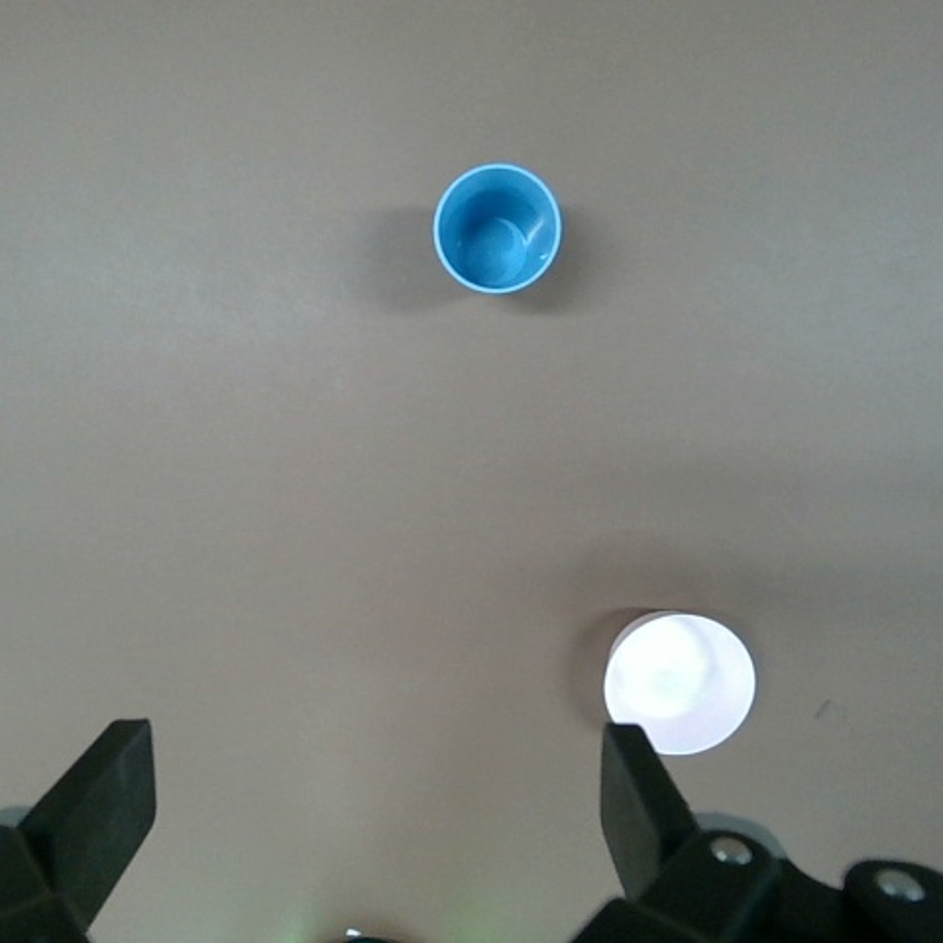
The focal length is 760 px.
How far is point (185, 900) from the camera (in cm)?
71.4
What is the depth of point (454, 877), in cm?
69.6
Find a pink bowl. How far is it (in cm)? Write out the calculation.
Location: (680, 682)
Edges: (616, 638), (741, 723)
Span in the image = sqrt((741 - 616)**2 + (723 - 638)**2) = 151 px
Physical span ~ 12.8 cm
Distance = focal length * physical span / span in the image = 760 * 12.8 / 151 = 64.4 cm
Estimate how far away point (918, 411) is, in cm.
60.9
